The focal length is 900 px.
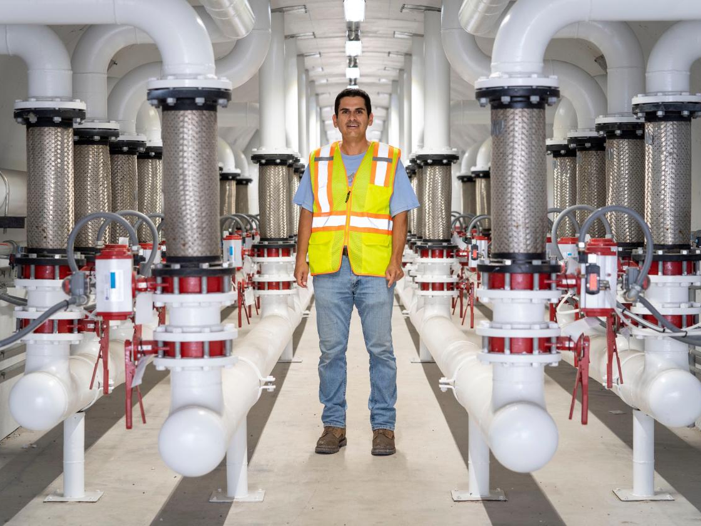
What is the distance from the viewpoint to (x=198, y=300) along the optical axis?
10.3 feet

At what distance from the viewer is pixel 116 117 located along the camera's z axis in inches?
234

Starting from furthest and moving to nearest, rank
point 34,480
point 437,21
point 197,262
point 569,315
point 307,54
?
1. point 307,54
2. point 437,21
3. point 569,315
4. point 34,480
5. point 197,262

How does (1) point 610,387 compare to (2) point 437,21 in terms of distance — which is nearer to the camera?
(1) point 610,387

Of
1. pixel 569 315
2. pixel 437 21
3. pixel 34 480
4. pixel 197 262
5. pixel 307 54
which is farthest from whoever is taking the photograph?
pixel 307 54

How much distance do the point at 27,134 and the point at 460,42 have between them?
10.5 ft

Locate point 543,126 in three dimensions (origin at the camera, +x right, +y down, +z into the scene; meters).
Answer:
(0.69, -0.49, 3.24)

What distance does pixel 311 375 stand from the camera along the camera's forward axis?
6.75m

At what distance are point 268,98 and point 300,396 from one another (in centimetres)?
295

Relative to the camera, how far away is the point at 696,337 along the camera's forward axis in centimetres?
359

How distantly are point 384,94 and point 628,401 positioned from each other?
38.8 feet

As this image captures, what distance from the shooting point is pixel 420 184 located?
25.7ft

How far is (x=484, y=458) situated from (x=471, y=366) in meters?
0.48

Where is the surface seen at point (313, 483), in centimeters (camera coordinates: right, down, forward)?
(-16, 98, 400)

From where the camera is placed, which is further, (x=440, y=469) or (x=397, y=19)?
(x=397, y=19)

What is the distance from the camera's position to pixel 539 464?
10.1 ft

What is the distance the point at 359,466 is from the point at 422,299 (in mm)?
3123

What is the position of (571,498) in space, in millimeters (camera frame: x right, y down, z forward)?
(943, 1005, 3859)

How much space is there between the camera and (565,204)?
6.57m

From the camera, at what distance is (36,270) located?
152 inches

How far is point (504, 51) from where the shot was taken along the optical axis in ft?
10.5

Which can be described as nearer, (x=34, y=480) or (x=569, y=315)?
(x=34, y=480)

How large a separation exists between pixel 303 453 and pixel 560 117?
3.77m
